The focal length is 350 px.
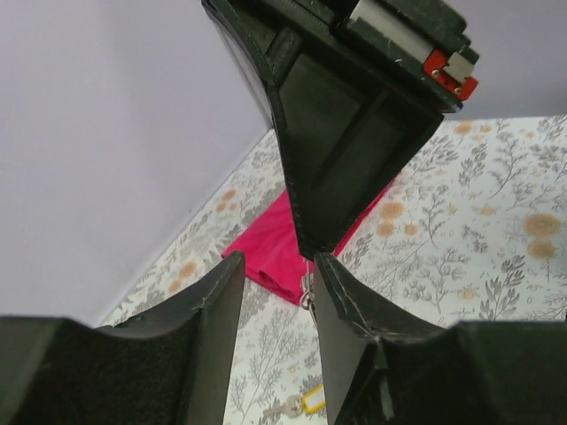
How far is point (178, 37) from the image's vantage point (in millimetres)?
765

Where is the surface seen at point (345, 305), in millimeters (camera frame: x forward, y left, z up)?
(88, -15, -22)

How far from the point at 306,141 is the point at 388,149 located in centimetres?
3.3

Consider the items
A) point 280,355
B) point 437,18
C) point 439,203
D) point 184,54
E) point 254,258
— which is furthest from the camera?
point 184,54

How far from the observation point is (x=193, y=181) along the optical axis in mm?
851

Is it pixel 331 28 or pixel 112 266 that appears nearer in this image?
pixel 331 28

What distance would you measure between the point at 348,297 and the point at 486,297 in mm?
392

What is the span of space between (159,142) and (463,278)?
0.656m

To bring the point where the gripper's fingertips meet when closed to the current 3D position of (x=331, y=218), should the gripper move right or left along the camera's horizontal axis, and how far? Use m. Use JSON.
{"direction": "right", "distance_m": 0.023}

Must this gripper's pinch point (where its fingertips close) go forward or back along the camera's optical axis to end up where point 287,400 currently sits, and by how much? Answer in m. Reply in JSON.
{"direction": "forward", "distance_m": 0.275}

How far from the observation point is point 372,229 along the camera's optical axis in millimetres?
558

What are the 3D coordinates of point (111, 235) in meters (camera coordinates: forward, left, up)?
(0.717, 0.365, -0.037)

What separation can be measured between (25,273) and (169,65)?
50.9cm

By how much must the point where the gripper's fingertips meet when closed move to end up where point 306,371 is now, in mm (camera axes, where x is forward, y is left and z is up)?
(291, -31, -179)

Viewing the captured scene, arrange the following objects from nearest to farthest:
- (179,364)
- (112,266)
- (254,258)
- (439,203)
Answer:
(179,364), (439,203), (254,258), (112,266)

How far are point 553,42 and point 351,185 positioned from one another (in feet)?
1.998

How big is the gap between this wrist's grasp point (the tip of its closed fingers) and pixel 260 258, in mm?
447

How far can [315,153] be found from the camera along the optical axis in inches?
5.43

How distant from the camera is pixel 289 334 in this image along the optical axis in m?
0.490

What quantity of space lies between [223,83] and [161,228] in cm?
39.6

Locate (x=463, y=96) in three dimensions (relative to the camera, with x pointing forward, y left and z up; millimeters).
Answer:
(116, -60, 41)

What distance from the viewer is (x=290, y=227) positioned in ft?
2.022

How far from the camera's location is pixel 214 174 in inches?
35.26

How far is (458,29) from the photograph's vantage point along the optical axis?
0.108 metres

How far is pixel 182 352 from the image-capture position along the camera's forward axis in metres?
0.060

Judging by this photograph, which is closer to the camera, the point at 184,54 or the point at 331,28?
the point at 331,28
